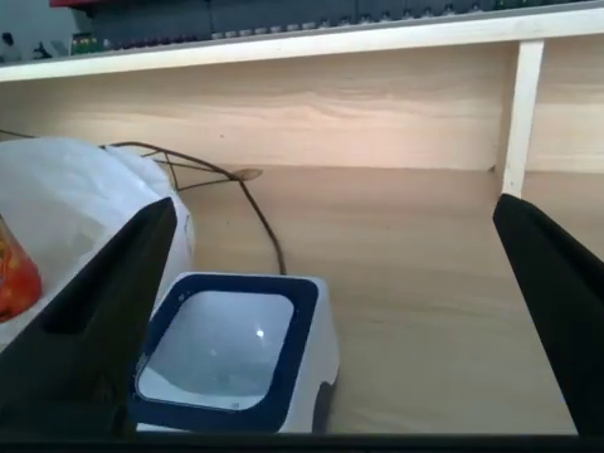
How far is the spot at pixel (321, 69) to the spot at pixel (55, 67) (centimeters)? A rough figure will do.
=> 36 centimetres
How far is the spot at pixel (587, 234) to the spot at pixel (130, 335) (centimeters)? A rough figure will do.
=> 39 centimetres
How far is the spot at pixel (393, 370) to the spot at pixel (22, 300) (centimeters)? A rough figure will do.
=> 32 centimetres
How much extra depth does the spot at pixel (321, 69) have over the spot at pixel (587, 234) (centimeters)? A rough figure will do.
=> 16 centimetres
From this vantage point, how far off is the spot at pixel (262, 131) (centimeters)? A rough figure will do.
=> 59 centimetres
